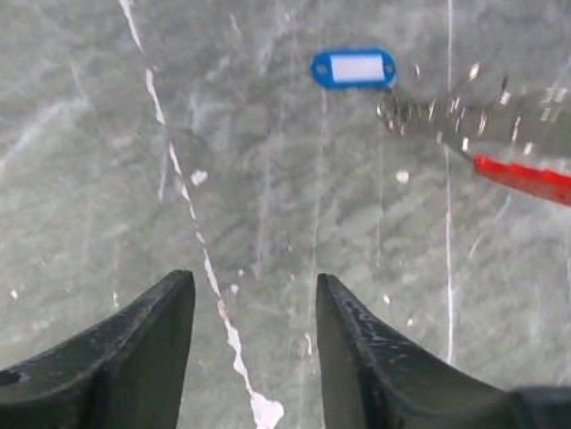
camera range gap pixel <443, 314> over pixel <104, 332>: 19.3 cm
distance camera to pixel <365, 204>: 29.3 cm
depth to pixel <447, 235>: 29.9 cm
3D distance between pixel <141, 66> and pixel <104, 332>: 21.3 cm
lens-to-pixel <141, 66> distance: 28.1 cm
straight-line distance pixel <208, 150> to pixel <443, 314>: 15.4 cm
